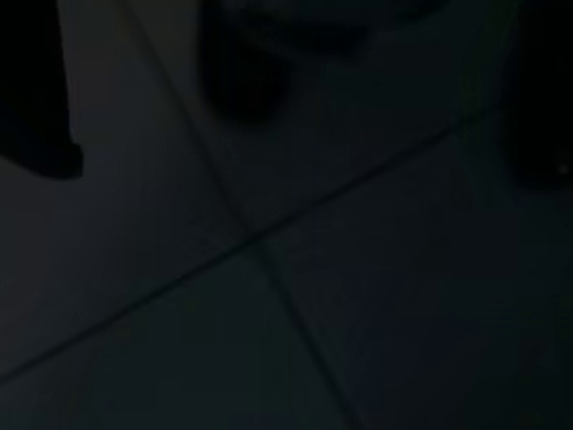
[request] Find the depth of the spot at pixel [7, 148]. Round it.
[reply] 10 cm
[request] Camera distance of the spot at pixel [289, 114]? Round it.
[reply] 62 cm
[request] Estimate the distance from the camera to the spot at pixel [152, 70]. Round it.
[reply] 60 cm
